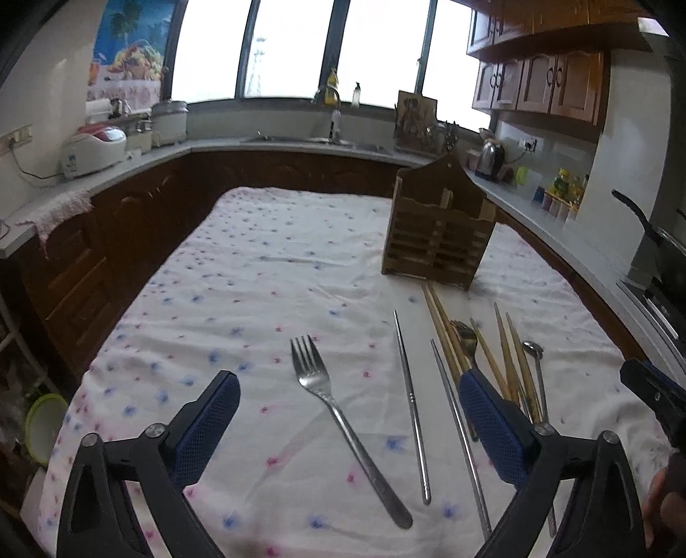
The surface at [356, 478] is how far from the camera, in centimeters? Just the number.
16.0

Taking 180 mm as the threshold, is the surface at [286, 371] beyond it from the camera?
Yes

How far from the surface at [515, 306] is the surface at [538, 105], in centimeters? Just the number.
122.6

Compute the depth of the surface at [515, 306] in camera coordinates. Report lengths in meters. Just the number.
0.376

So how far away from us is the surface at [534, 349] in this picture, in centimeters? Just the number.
28.8

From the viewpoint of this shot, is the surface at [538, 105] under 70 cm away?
No

